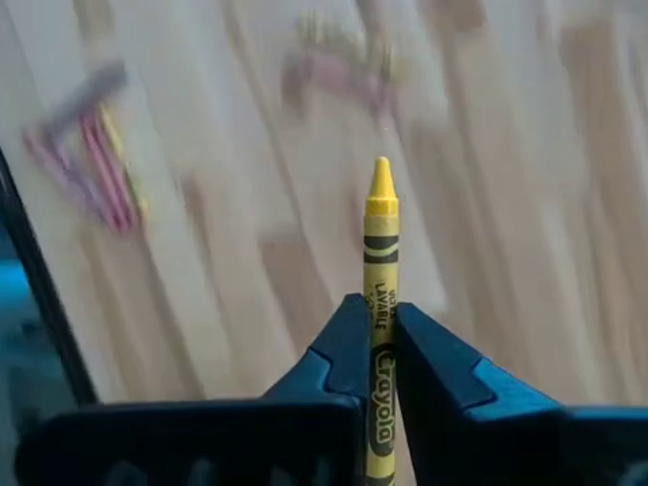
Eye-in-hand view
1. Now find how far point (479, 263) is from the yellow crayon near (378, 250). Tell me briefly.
A string stretched from the yellow crayon near (378, 250) to point (479, 263) would measure 26.4cm.
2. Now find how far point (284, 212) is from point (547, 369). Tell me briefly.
A string stretched from point (547, 369) to point (284, 212) would measure 24.5cm.
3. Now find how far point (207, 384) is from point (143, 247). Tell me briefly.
A string stretched from point (143, 247) to point (207, 384) would measure 12.8cm.
